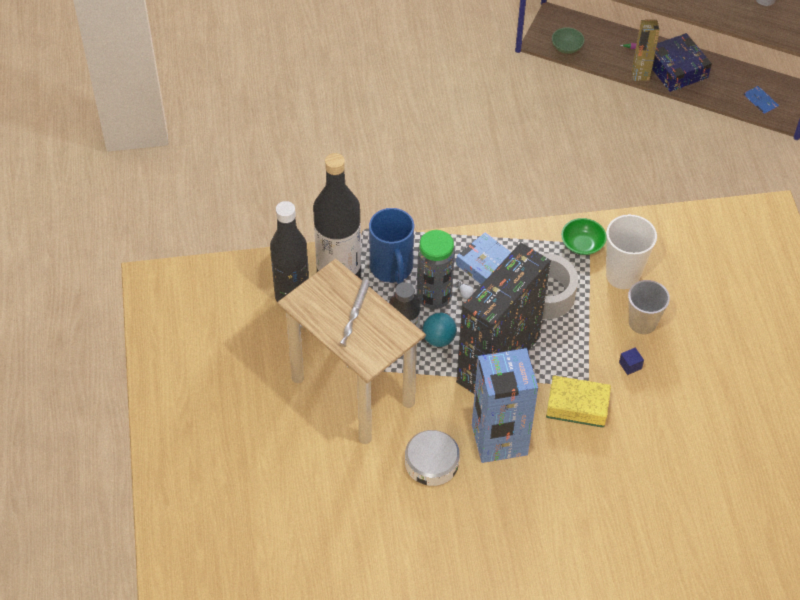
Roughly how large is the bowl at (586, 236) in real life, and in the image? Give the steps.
Physical size ≈ 7.8 cm
Opposite edges: (561, 236), (606, 236)
Apparent size = 606 - 561 = 45 px
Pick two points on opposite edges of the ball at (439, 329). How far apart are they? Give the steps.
Physical size ≈ 5.4 cm
Opposite edges: (439, 313), (439, 346)
Apparent size = 346 - 313 = 33 px
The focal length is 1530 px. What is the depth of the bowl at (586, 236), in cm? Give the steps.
Depth = focal length · physical size / apparent size = 1530 · 7.8 / 45 = 265.2 cm
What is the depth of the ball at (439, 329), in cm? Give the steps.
Depth = focal length · physical size / apparent size = 1530 · 5.4 / 33 = 250.4 cm
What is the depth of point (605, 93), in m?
4.147
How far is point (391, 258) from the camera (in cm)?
255.3
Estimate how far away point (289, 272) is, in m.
2.492
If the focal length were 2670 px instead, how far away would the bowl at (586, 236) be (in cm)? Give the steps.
Depth = focal length · physical size / apparent size = 2670 · 7.8 / 45 = 462.8 cm
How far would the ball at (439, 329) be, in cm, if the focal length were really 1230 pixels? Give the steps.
Depth = focal length · physical size / apparent size = 1230 · 5.4 / 33 = 201.3 cm
